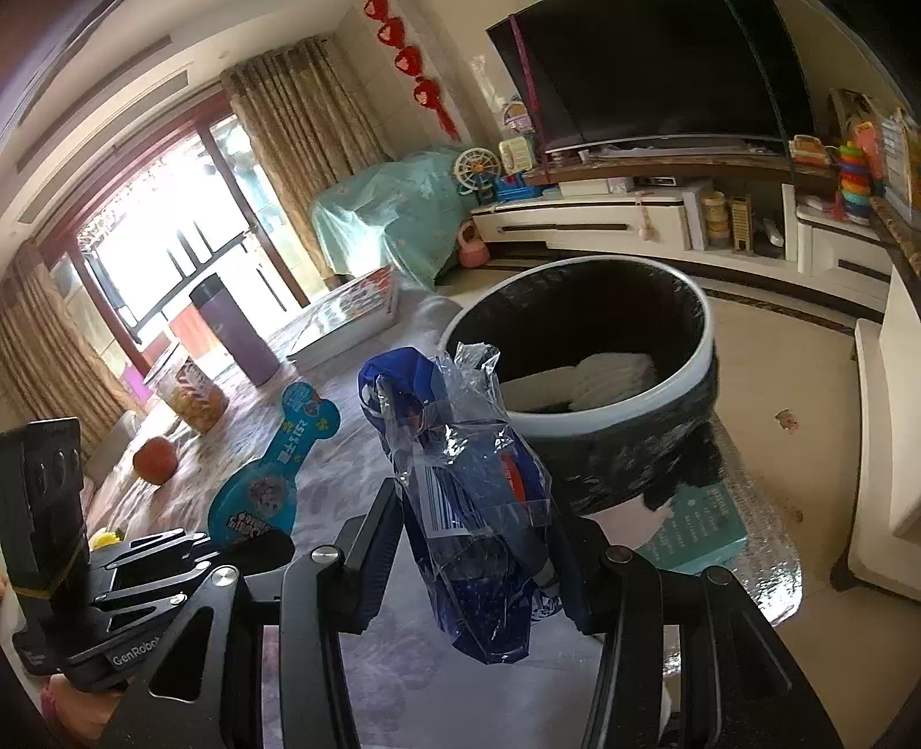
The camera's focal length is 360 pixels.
<question>how far the blue plastic wrapper at (475, 487) from the trash bin at (561, 313)
Answer in centimeters. Digits only.</question>
<answer>24.3</answer>
<question>Estimate how far from the lens the blue plastic wrapper at (475, 487) is. Answer in centimeters. Digits only.</question>
<answer>9.6</answer>
<question>Determine the physical width of the blue plastic wrapper at (475, 487). Answer in centimeters. Digits only.</question>
<answer>4.5</answer>
